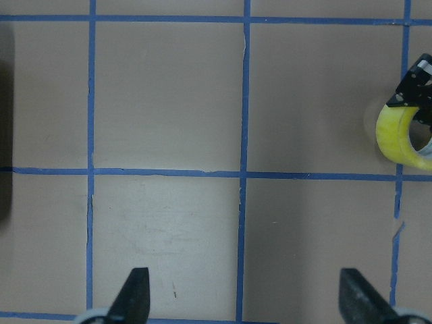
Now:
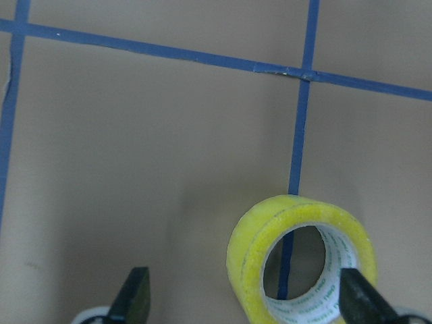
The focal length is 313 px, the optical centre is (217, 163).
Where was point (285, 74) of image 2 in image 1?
[393, 23]
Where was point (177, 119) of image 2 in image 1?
[331, 58]
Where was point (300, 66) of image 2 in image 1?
[402, 17]
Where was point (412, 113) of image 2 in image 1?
out of view
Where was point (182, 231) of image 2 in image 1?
[339, 120]
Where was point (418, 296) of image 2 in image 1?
out of view
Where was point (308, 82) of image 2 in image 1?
[408, 26]
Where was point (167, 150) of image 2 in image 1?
[327, 75]
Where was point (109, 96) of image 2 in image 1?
[294, 49]
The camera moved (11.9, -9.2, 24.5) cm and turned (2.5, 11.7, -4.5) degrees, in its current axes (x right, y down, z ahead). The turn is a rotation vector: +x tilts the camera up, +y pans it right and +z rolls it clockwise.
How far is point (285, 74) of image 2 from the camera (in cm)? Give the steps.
Same point in image 1: (393, 23)
Lens distortion: small
Without the rotation = (393, 23) rotated by (-2.5, -11.7, 4.5) degrees = (323, 61)
Disparity in x = 323 - 285 = 38 px
Pixels from centre = 323 - 217 = 106 px
Depth = (focal length * move right - pixels from centre * move ahead) / disparity = (313 * 11.9 - 106 * 24.5) / 38 = (3724.7 - 2597) / 38 = 1127.7 / 38 = 29.7 cm
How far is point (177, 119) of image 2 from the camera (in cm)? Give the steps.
Same point in image 1: (331, 58)
Lens distortion: small
Without the rotation = (331, 58) rotated by (-2.5, -11.7, 4.5) degrees = (269, 84)
Disparity in x = 269 - 177 = 92 px
Pixels from centre = 269 - 217 = 52 px
Depth = (focal length * move right - pixels from centre * move ahead) / disparity = (313 * 11.9 - 52 * 24.5) / 92 = (3724.7 - 1274) / 92 = 2450.7 / 92 = 26.6 cm
